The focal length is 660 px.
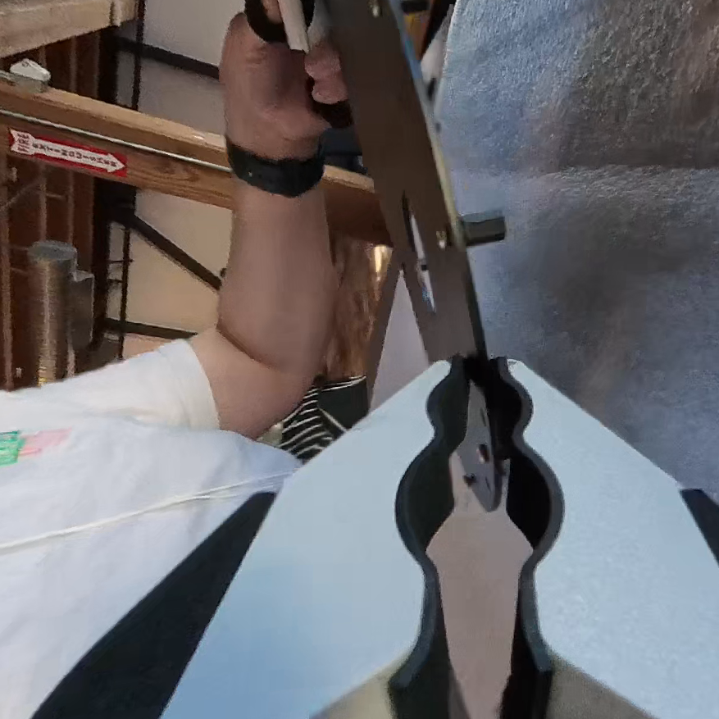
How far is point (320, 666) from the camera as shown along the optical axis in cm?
7.0

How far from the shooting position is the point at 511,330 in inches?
8.96

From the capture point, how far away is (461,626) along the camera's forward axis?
0.227 metres

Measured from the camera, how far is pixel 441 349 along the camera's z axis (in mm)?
181

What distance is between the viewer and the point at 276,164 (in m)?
0.486

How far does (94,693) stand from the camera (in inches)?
2.84

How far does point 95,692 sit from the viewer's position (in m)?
0.072

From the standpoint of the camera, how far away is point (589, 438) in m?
0.099
